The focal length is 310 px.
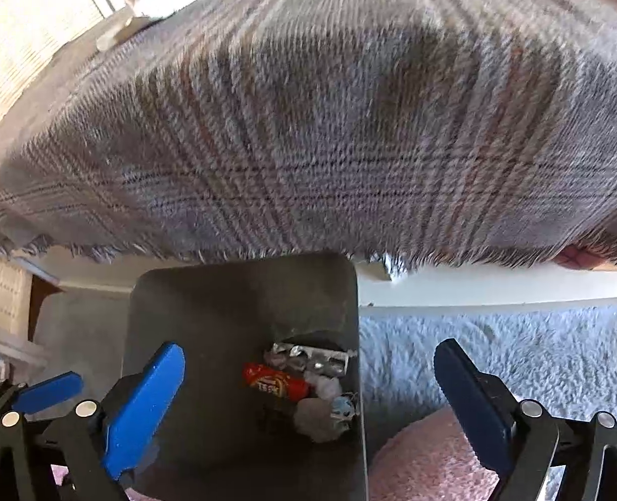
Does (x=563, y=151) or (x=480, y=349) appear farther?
(x=480, y=349)

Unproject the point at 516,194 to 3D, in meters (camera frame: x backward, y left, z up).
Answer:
(-0.134, -0.108, 0.030)

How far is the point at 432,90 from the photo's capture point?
9.4 centimetres

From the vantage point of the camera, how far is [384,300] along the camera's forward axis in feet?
1.282

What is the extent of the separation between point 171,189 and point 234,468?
0.183m

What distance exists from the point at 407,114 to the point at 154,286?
0.755ft

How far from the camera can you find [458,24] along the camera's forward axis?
0.248 feet

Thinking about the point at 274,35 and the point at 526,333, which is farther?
the point at 526,333

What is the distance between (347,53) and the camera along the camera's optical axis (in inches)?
3.48

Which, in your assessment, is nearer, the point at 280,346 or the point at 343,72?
the point at 343,72

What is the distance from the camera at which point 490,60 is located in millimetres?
77

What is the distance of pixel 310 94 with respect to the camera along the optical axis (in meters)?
0.103

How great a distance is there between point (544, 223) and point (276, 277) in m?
0.187

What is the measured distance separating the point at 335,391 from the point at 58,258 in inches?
22.70

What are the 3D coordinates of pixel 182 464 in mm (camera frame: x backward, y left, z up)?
(-172, 91, -153)

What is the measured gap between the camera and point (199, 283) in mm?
231

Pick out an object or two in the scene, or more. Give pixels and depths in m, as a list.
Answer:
- blue-and-white wrapper [342, 409]: 0.173 m
- red wrapper [277, 381]: 0.189 m

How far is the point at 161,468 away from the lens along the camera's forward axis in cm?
17.1
